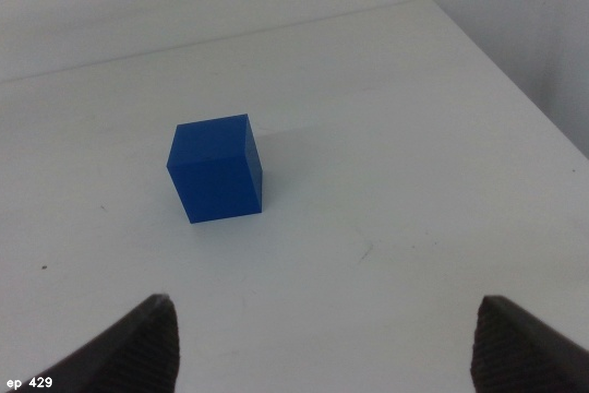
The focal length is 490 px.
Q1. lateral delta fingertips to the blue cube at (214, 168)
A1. Left by 62 millimeters

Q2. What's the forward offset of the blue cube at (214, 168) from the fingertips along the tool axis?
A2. Approximately 201 millimeters

